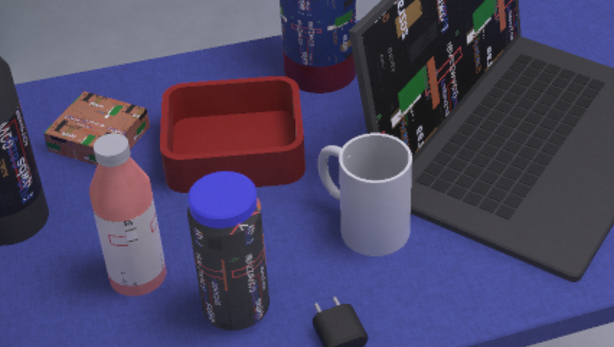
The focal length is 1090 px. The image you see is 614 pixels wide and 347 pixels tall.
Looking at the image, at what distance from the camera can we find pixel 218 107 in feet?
4.14

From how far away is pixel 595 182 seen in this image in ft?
3.78

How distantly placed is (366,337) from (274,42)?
488 mm

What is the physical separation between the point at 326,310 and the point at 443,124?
0.30m

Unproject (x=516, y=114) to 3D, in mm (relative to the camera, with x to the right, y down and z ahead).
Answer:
(240, -67, 1235)

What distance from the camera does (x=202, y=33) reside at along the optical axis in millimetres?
2929

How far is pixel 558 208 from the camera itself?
112.6cm

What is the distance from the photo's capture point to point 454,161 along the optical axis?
1182mm

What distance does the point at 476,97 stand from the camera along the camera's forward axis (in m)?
1.26

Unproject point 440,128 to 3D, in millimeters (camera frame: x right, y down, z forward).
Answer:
(150, -50, 1221)

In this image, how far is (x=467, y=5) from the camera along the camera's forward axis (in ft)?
3.95

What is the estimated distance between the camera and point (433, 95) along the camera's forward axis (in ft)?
3.89
